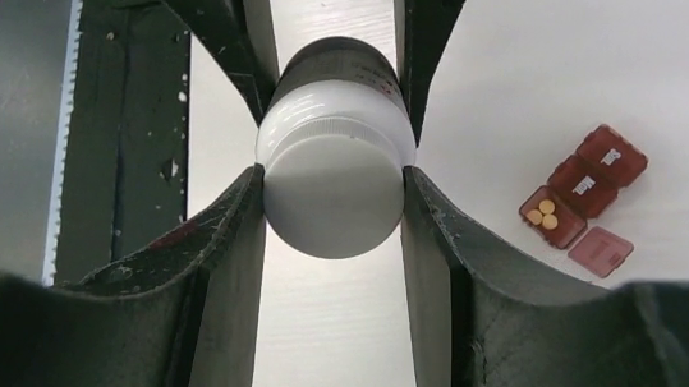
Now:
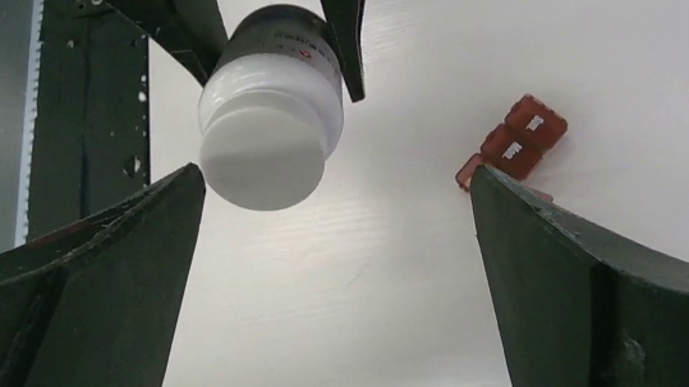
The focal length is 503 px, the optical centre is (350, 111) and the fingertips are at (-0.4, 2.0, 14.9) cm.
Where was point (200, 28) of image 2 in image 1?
[259, 49]
